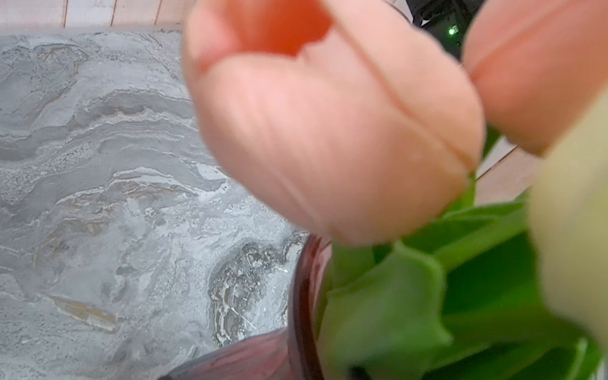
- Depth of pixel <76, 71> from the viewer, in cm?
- Approximately 39.2 centimeters.
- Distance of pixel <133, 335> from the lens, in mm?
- Around 289 millimeters.
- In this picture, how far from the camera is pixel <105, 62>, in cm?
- 42.2 centimeters.
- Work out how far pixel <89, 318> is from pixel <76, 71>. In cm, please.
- Roughly 24.7 centimeters in a straight line.
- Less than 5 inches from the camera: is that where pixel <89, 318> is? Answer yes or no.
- No
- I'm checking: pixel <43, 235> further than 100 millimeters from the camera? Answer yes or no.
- Yes
